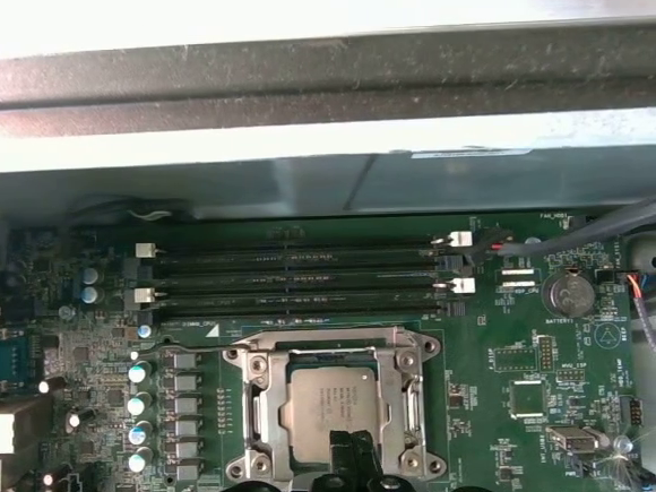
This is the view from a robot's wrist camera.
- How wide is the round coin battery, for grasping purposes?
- about 2.2 cm
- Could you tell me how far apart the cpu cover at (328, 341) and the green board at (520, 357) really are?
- about 9.2 cm
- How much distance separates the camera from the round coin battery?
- about 20.7 cm
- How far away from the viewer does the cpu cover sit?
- about 21.4 cm
